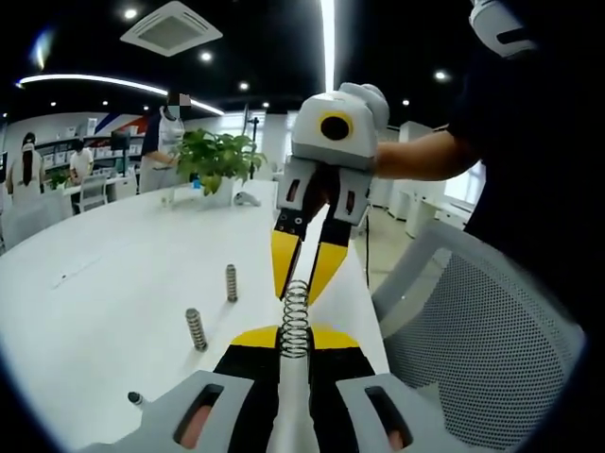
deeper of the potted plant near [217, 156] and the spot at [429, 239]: the potted plant near [217, 156]
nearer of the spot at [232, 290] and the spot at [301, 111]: the spot at [301, 111]
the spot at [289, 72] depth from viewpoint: 2.903 meters
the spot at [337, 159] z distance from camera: 0.172 meters
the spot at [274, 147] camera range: 4.703 meters
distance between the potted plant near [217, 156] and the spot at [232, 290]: 0.609 meters
